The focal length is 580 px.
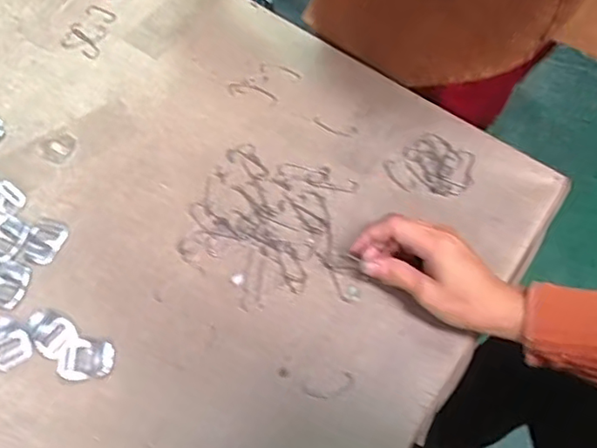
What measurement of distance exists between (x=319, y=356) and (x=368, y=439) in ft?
0.233

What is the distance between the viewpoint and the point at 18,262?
1.564 feet

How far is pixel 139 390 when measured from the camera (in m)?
0.437

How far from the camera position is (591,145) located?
169.8 cm

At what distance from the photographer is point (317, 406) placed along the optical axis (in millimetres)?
435

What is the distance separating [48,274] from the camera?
18.69 inches

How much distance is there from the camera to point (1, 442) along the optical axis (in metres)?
0.419

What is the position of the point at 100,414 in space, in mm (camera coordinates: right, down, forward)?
(-147, 141, 429)

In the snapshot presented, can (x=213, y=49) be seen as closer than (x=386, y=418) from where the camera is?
No

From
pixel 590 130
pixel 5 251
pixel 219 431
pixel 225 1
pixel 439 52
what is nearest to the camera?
pixel 219 431

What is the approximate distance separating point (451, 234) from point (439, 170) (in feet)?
0.382

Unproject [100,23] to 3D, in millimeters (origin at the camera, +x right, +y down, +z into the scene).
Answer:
(-205, -208, 599)

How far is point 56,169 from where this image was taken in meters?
0.521

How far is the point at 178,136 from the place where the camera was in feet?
1.785

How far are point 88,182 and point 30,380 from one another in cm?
17.5

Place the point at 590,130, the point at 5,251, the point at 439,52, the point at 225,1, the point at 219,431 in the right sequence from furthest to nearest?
the point at 590,130, the point at 225,1, the point at 439,52, the point at 5,251, the point at 219,431

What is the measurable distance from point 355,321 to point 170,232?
174mm

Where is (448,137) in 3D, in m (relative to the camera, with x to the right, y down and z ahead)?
(0.142, -0.082, 0.549)

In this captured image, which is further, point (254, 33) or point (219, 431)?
point (254, 33)

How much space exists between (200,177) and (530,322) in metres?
0.299

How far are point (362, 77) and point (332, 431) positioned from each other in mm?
343

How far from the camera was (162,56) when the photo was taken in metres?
0.584

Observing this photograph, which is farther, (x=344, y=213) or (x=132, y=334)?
(x=344, y=213)
